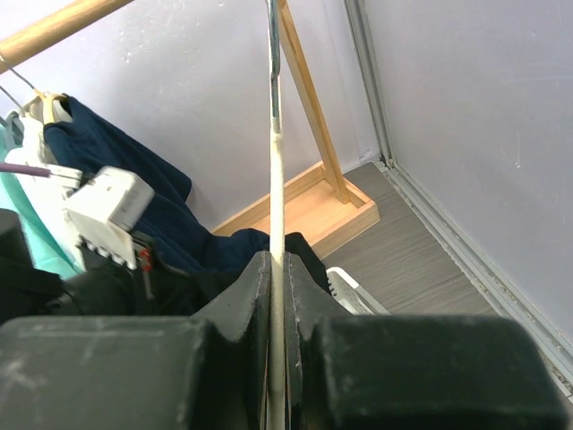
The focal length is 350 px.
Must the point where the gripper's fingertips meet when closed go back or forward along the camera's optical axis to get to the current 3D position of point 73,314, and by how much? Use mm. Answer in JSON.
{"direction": "forward", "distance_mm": 101}

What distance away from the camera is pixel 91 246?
0.971 feet

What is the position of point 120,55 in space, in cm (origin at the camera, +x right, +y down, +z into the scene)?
(-31.5, -32.0, 68.0)

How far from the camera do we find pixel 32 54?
0.437 m

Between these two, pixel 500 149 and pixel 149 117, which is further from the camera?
pixel 149 117

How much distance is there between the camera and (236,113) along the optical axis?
0.799 metres

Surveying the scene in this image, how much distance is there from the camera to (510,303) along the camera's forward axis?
0.566 m

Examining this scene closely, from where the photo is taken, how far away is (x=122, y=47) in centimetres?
67.2

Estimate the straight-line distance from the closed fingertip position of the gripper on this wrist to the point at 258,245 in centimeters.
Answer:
56.2

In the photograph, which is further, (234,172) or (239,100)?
(234,172)

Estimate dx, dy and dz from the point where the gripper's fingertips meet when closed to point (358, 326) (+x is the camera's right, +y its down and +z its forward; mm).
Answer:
(9, -8, -116)

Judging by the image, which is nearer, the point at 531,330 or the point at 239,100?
the point at 531,330

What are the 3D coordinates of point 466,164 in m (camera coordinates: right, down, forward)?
(0.308, -0.091, 0.581)

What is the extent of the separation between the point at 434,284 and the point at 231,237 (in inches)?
15.59

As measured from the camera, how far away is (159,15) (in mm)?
655

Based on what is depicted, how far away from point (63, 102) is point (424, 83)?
1.888 ft

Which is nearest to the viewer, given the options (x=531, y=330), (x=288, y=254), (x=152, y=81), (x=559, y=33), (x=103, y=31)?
(x=288, y=254)

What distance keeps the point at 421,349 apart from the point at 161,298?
0.323 meters

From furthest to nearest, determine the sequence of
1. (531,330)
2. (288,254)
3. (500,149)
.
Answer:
(531,330) → (500,149) → (288,254)

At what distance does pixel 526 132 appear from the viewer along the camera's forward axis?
412 mm

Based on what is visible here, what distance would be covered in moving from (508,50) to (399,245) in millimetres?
394

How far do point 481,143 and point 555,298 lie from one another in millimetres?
248

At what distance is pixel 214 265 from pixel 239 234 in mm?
90

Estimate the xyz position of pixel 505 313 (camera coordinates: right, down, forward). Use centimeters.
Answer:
(35.0, 14.8, 54.4)

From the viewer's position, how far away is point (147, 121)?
766 millimetres

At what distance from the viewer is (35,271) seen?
0.223m

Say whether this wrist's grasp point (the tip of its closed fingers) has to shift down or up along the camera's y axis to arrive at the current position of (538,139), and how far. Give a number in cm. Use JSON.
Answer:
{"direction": "up", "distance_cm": 10.9}
